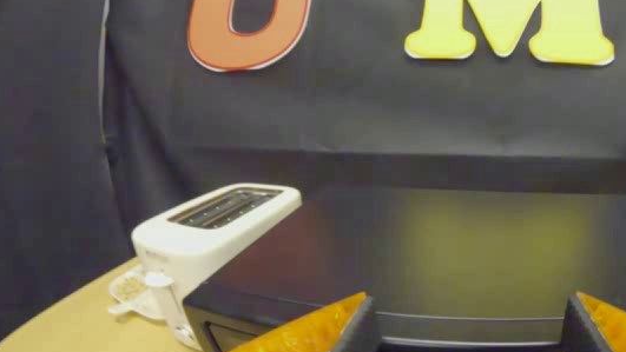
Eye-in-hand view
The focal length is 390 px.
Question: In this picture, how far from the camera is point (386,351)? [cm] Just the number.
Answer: 14.3

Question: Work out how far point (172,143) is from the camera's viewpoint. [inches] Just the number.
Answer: 28.8

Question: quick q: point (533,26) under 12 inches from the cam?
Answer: no

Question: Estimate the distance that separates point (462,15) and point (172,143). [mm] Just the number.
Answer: 584

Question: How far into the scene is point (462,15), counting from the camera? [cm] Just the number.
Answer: 51.7

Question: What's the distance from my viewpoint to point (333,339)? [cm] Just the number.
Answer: 12.0

